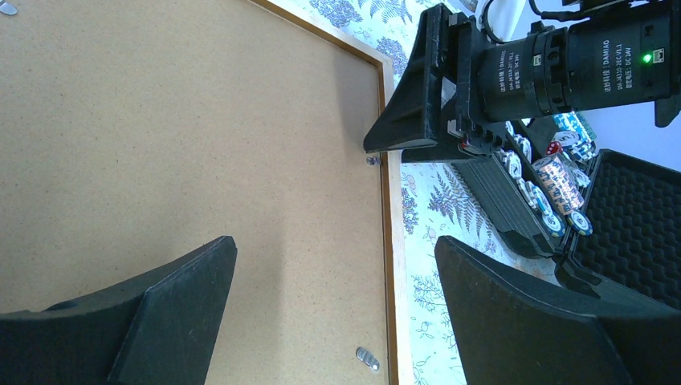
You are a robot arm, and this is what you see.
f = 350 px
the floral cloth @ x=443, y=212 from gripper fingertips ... 25.4 centimeters.
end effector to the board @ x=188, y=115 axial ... 12.1 centimeters.
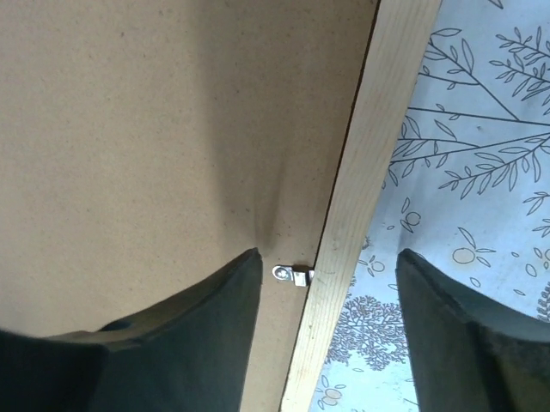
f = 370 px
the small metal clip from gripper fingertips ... 1.9 centimeters.
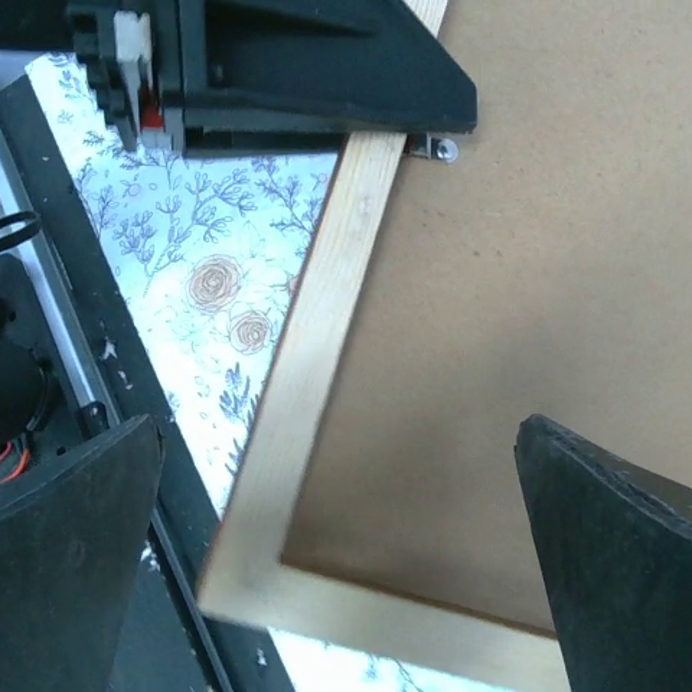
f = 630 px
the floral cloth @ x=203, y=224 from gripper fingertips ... 27.0 centimeters.
